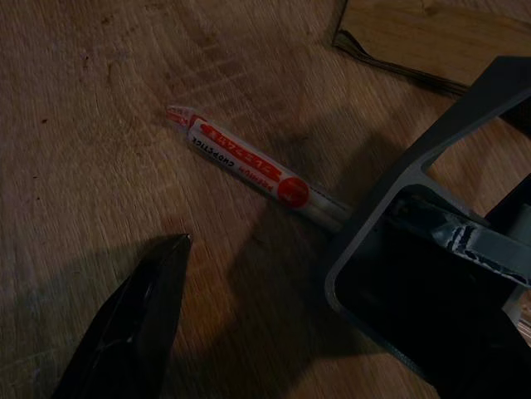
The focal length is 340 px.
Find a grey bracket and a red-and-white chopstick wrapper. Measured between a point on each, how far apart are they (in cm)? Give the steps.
Grey bracket: at (431, 215), depth: about 8.3 cm
Red-and-white chopstick wrapper: at (253, 167), depth: about 11.8 cm
Offset across the image: about 4.7 cm
Depth offset = 11.8 - 8.3 = 3.5 cm
Total distance = sqrt(offset across the image^2 + depth offset^2) = sqrt(4.7^2 + 3.5^2) = 5.9 cm
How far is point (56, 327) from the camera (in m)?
0.104
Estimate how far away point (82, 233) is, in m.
0.113
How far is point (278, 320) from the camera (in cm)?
10.9
